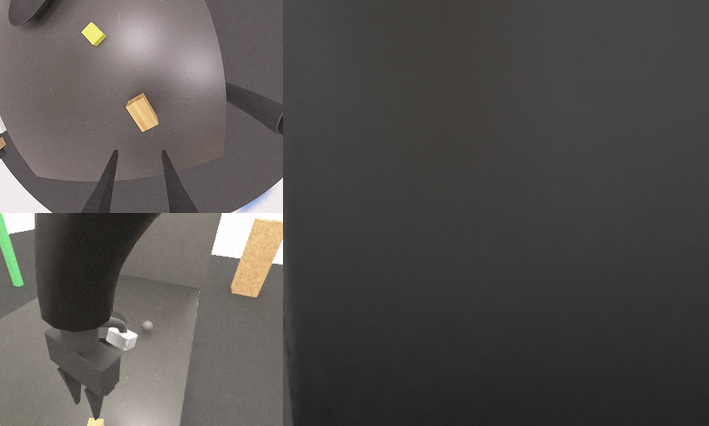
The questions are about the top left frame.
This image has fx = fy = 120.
Query: So is the spot at (106, 87) further from the camera than 0.1 metres, would you say? (Y/N)
Result: Y
Query: So is the spot at (125, 33) further from the camera than 0.4 metres, would you say? (Y/N)
Result: N
Query: So is the spot at (135, 185) further from the camera than 0.6 metres, would you say? (Y/N)
Result: Y
